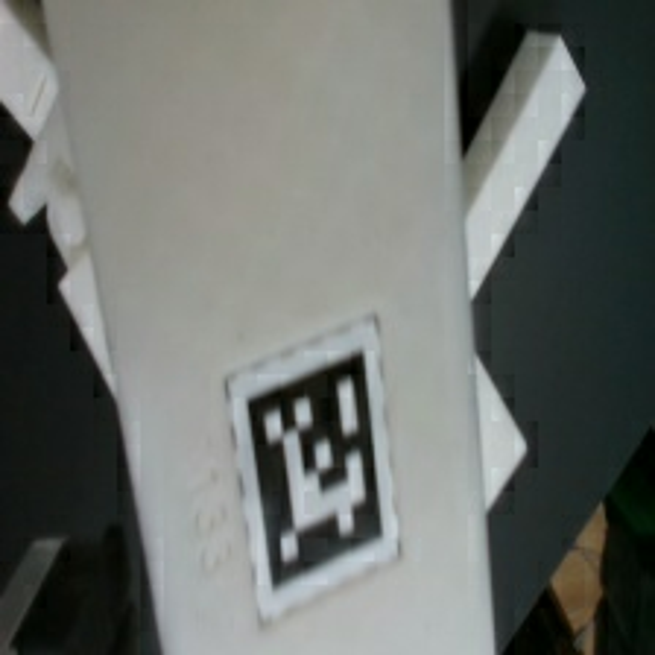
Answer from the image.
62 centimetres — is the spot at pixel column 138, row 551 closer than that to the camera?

Yes

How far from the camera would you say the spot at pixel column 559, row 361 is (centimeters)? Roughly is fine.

28 centimetres

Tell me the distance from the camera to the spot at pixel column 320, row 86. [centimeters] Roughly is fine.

7 centimetres

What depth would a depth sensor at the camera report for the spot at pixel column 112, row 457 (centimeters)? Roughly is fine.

25 centimetres

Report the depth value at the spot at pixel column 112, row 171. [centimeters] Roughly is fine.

7 centimetres

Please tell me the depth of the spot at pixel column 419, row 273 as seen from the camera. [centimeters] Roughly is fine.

8 centimetres

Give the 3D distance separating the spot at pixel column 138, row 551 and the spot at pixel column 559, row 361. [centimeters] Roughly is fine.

26 centimetres

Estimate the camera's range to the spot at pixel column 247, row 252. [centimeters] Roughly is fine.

7 centimetres

